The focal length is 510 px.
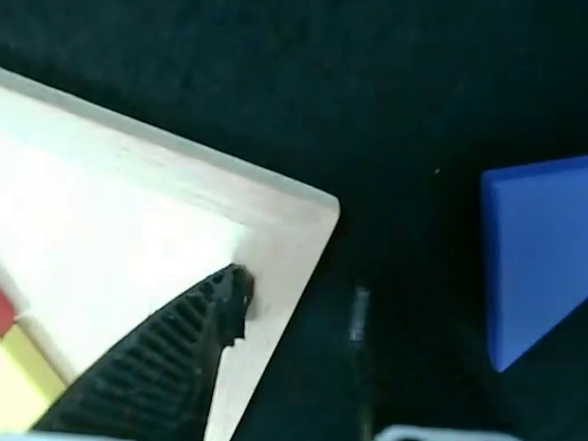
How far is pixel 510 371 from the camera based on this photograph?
0.436ft

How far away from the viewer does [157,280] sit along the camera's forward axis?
0.396ft

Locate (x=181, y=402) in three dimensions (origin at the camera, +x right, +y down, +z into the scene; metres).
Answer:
(-0.019, 0.031, 0.087)

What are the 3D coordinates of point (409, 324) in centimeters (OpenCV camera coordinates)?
(2.3, 2.1, 10.5)

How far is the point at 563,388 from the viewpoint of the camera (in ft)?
0.44

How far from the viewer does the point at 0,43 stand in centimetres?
9.9

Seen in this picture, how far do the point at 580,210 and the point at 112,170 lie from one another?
0.10 meters

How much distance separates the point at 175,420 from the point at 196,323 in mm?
24

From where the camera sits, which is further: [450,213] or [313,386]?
[313,386]

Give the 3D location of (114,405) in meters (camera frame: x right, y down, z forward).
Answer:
(-0.030, 0.031, 0.086)

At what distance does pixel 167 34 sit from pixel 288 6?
24 millimetres

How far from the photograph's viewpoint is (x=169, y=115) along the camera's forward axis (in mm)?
105

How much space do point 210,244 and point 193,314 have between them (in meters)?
0.02

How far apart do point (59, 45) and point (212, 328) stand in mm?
64

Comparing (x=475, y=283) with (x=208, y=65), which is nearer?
(x=208, y=65)

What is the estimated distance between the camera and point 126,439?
79mm

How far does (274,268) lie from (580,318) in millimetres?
74

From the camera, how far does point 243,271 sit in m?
0.12

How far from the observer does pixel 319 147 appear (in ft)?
0.35

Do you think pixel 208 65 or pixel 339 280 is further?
pixel 339 280

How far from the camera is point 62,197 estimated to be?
11.1 centimetres
